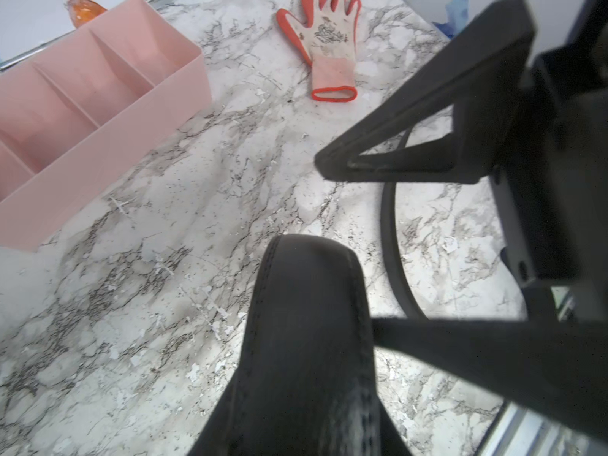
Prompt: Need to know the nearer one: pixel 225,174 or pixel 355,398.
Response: pixel 355,398

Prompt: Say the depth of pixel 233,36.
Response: approx. 40.1 cm

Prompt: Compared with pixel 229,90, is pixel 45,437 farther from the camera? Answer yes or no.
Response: no

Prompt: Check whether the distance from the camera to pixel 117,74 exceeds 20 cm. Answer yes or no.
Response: yes

